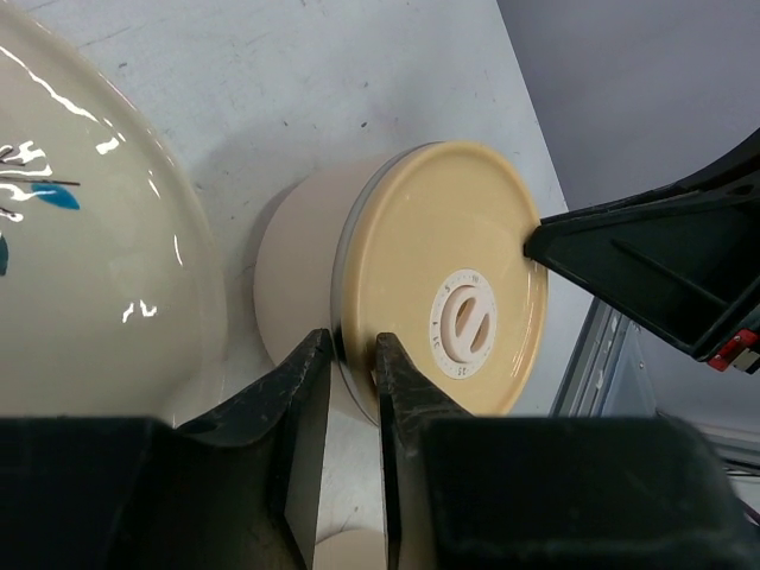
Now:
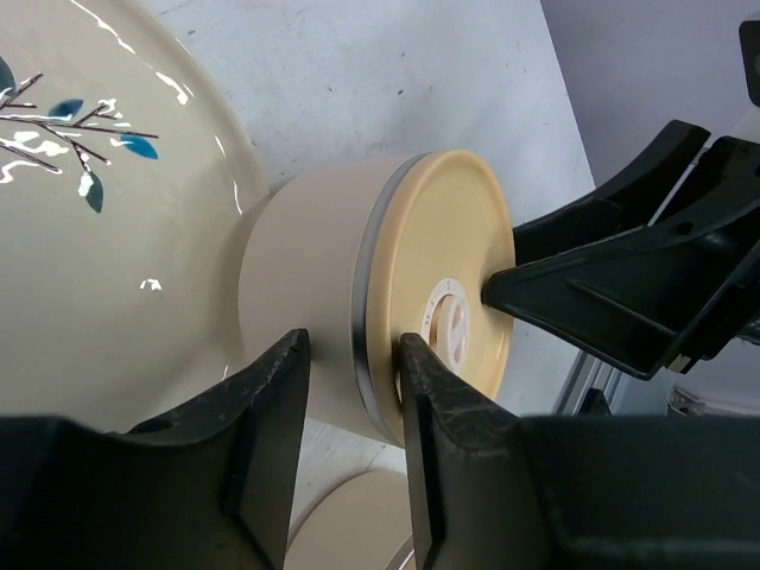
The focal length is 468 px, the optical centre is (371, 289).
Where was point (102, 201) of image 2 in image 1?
[8, 262]
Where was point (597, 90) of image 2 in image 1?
[567, 117]
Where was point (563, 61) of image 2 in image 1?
[532, 88]
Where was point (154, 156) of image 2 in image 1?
[75, 205]
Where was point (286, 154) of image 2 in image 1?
[237, 196]
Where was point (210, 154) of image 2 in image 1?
[145, 201]
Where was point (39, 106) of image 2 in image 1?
out of view
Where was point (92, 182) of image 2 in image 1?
out of view
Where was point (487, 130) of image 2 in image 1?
hidden
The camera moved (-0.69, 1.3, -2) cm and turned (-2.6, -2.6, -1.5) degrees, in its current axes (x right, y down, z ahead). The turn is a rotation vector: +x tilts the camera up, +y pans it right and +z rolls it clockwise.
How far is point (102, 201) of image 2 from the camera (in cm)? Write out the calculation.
Same point in image 1: (8, 262)
Lens distortion: small
With the camera's turn undone = (8, 262) rotated by (2.6, 2.6, 1.5) degrees = (41, 233)
Disparity in x = 41 - 102 = -61 px
Pixels from centre = 41 - 371 = -330 px
Depth = (focal length * move right - pixels from centre * move ahead) / disparity = (468 * (-0.69) - (-330) * (-2)) / (-61) = (-322.92 - 660) / (-61) = -982.92 / (-61) = 16.1 cm
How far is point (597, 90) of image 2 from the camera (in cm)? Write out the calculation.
Same point in image 1: (567, 117)
Lens distortion: small
With the camera's turn undone = (567, 117) rotated by (2.6, 2.6, 1.5) degrees = (601, 94)
Disparity in x = 601 - 597 = 4 px, too small to triangulate
Depth ~ 43.7 cm
